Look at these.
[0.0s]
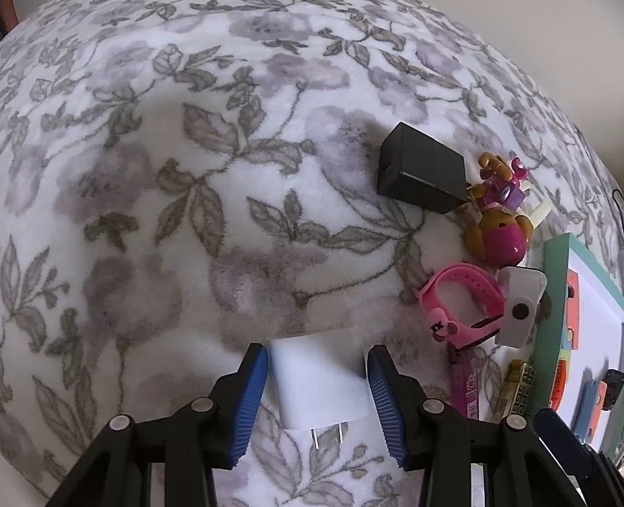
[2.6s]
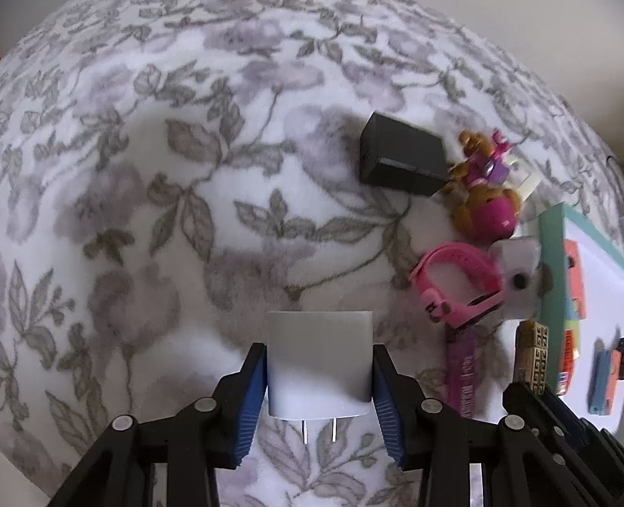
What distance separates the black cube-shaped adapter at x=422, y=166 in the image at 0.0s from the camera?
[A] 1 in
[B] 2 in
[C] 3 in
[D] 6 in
[D] 6 in

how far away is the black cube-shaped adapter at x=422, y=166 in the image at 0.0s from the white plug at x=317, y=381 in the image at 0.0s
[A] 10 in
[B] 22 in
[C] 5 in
[C] 5 in

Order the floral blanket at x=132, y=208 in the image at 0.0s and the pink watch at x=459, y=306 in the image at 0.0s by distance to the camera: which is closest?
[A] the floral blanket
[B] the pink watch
[A] the floral blanket

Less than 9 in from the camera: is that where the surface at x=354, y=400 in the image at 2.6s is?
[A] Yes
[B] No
[A] Yes

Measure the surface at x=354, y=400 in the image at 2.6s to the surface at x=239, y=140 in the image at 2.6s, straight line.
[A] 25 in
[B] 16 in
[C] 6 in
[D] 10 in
[C] 6 in

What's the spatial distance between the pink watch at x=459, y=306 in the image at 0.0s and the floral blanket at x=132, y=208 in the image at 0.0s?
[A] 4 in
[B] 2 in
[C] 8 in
[C] 8 in

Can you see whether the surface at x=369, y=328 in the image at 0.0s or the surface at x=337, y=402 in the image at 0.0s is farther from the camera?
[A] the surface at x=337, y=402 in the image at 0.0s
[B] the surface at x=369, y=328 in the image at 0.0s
[B] the surface at x=369, y=328 in the image at 0.0s

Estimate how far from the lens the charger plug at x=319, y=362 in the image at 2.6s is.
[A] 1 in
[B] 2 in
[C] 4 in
[C] 4 in

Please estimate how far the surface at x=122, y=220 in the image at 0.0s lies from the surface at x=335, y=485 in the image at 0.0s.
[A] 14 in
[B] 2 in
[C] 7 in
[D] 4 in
[C] 7 in

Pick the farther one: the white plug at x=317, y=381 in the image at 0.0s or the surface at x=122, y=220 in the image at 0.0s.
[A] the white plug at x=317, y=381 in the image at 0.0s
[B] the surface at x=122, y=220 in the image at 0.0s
[B] the surface at x=122, y=220 in the image at 0.0s

